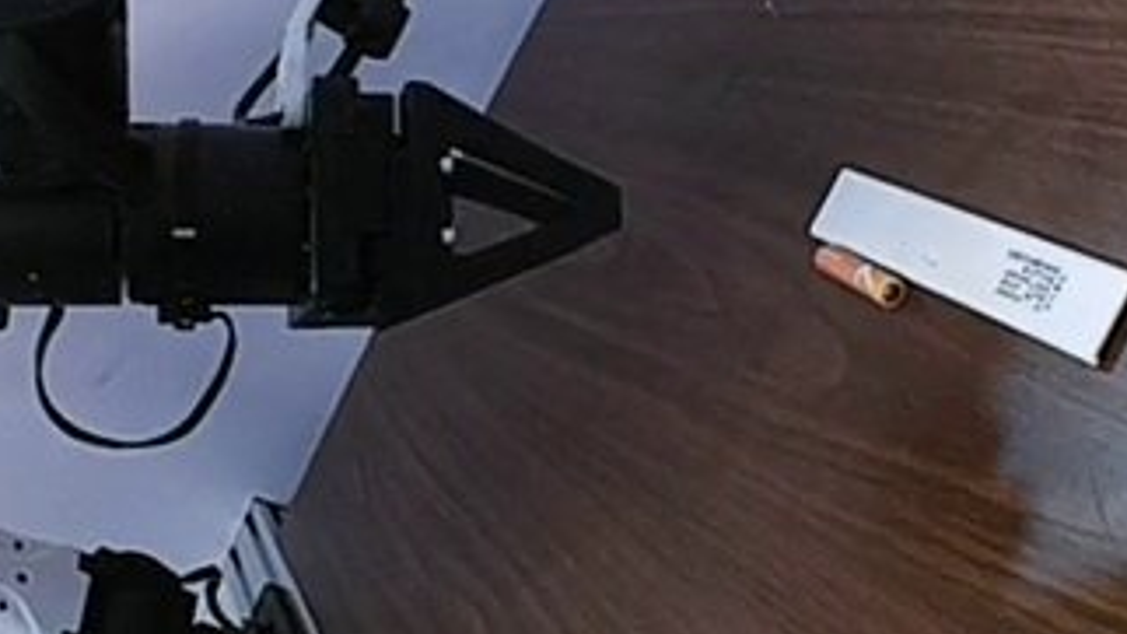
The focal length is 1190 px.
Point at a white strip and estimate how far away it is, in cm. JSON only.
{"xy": [1030, 281], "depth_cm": 35.0}
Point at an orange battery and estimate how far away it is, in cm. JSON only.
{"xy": [834, 264], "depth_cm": 42.9}
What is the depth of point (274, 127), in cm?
34.6
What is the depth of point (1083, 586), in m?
0.294
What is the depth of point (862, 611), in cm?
35.3
